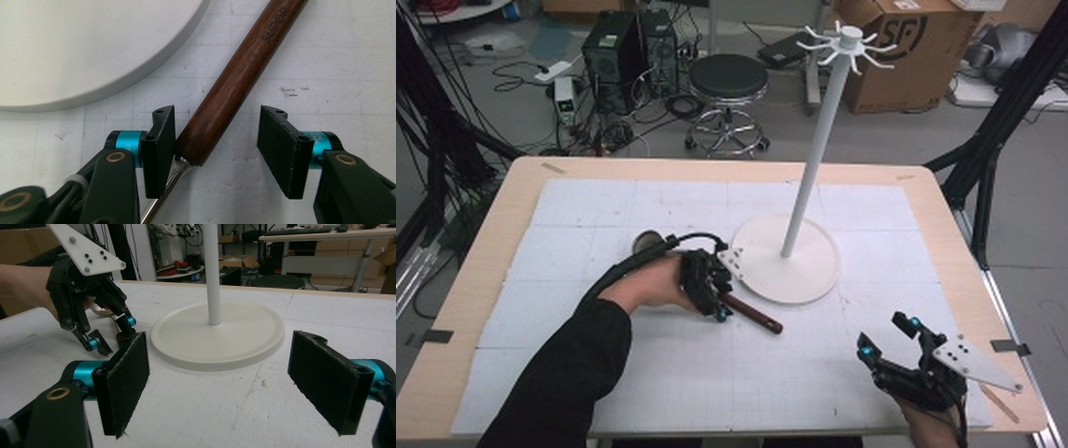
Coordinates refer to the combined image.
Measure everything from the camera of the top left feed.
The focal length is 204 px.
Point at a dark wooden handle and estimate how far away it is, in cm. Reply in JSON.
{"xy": [238, 78], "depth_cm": 9.8}
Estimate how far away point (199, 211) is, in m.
0.105
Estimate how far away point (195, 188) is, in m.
0.106
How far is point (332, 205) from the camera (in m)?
0.062
